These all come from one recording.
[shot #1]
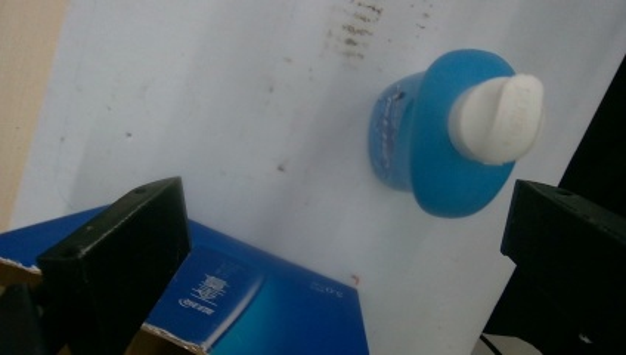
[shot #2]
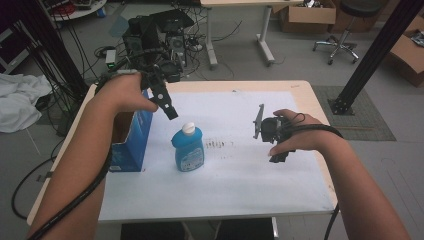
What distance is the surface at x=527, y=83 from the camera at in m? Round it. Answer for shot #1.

~0.11 meters.

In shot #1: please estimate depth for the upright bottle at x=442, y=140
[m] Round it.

~0.14 meters.

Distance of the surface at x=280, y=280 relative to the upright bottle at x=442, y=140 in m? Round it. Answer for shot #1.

~0.19 meters.

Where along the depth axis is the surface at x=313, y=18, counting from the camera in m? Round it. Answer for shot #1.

~0.30 meters.

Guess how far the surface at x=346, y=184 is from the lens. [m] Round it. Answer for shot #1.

~0.32 meters.

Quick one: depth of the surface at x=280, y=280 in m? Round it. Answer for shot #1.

~0.28 meters.

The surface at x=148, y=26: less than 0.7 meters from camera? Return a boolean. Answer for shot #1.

True

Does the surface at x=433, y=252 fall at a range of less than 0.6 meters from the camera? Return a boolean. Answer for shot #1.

True

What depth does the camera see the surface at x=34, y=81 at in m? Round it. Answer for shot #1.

~0.32 meters.

